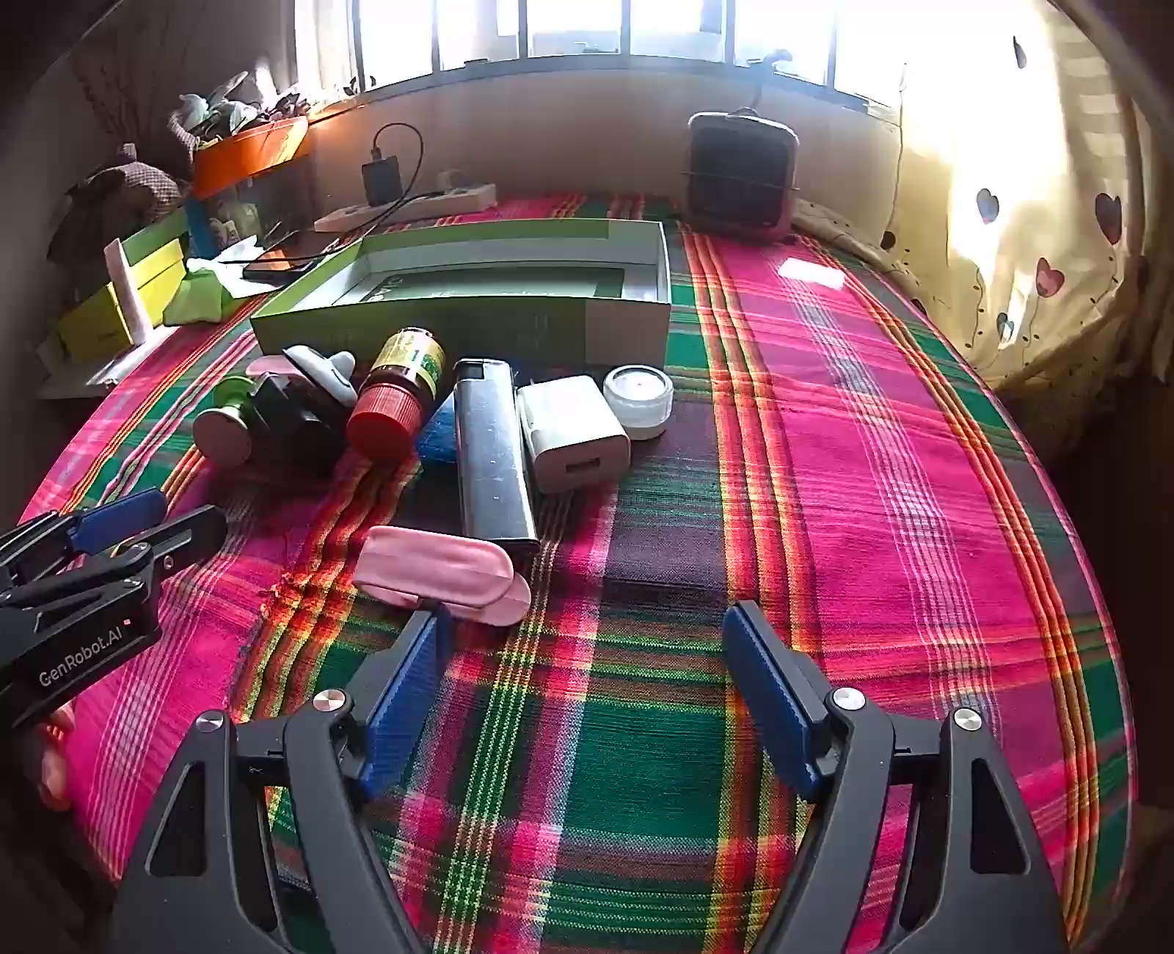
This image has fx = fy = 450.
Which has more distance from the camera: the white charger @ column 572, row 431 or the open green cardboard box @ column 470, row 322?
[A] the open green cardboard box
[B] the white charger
A
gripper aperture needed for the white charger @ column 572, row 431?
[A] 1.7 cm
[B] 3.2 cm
B
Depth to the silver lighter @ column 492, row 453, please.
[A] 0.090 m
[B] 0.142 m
B
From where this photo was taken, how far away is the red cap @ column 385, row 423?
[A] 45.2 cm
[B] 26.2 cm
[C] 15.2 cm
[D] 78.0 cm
C
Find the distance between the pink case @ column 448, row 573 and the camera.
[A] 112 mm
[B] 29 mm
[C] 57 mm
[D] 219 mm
A
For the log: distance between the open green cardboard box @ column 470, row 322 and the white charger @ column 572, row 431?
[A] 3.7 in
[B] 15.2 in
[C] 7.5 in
A
